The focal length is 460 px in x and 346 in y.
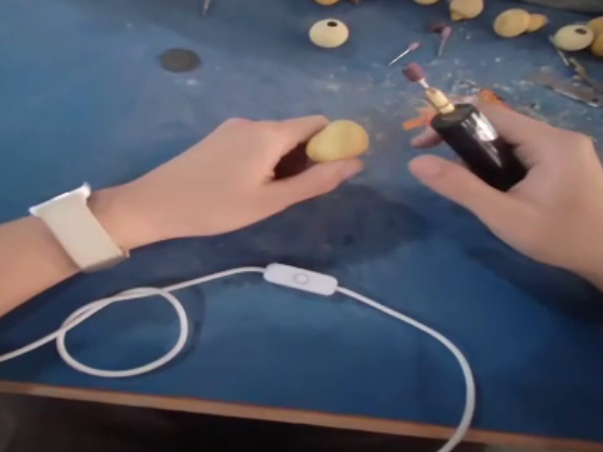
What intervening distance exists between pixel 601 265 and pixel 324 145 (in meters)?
0.178

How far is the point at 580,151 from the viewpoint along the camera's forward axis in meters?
0.245

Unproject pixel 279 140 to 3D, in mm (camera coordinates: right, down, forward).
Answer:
(-16, -79, 311)

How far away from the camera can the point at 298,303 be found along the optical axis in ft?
0.942

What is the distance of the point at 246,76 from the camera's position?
13.56 inches

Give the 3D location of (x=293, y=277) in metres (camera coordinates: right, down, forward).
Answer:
(-0.006, 0.039, 0.280)

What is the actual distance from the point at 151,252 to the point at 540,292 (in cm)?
24.2

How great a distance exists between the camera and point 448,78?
370 millimetres

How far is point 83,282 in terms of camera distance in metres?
0.279

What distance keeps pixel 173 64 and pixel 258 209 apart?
0.575 feet

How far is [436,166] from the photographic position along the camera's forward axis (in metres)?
0.249

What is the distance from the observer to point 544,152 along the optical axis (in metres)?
0.252

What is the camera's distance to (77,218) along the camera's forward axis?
0.724 ft

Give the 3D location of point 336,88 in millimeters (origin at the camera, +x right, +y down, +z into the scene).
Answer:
(27, -143, 352)

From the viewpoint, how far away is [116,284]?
0.278 metres

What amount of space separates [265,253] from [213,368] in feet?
0.299
